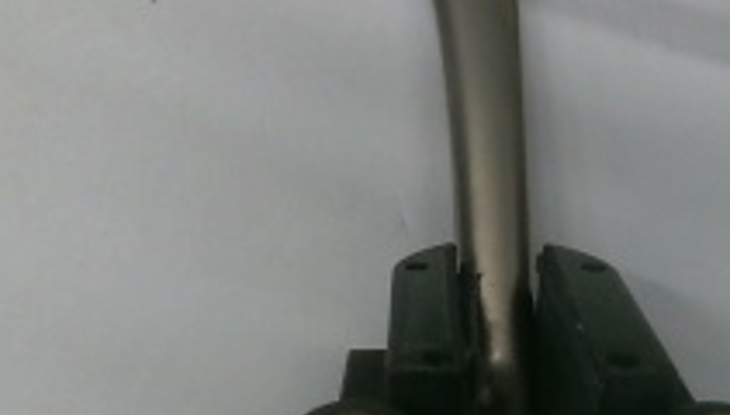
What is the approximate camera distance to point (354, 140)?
13.6 cm

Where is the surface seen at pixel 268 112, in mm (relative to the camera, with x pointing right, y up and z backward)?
(-17, 17, -140)

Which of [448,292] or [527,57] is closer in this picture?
[448,292]

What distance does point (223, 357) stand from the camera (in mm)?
125

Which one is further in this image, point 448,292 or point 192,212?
point 192,212

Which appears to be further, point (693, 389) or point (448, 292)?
point (693, 389)

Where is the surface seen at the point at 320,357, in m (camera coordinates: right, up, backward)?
(-0.007, -0.025, -0.122)

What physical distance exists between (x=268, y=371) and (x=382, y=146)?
0.143ft

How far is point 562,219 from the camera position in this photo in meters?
0.124

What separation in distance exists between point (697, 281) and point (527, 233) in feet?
0.118

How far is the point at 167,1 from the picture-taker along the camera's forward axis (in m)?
0.151

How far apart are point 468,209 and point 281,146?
45 millimetres

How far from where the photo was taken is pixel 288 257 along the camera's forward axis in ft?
0.424

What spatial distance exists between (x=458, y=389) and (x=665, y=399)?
0.066 ft

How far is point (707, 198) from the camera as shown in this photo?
0.123 m

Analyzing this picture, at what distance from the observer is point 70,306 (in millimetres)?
132

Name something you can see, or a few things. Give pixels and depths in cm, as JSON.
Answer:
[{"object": "metal utensil handle", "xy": [479, 150], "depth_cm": 10.8}]

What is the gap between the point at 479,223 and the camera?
10.2 cm
